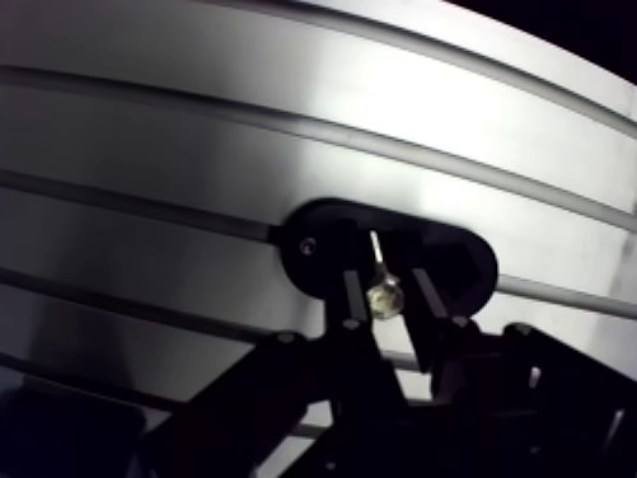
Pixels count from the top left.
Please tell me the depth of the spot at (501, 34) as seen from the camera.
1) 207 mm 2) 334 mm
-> 1
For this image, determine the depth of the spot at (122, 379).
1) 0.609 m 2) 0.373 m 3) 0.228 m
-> 3
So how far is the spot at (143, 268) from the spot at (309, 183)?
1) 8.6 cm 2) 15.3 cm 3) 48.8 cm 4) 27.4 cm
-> 1
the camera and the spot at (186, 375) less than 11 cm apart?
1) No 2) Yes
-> 1
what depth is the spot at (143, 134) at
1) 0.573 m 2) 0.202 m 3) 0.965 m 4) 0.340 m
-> 2
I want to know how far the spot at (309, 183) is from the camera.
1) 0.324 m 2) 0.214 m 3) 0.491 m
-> 2
